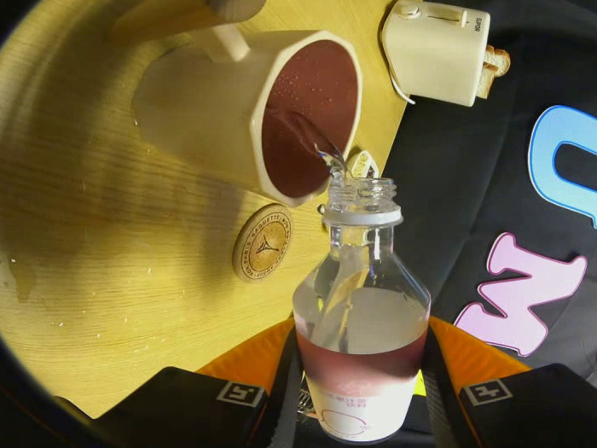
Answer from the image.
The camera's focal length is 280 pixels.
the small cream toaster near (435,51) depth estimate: 27.8 centimeters
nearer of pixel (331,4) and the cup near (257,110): the cup near (257,110)
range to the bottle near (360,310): 10.0 centimeters
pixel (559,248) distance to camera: 44.0 centimeters
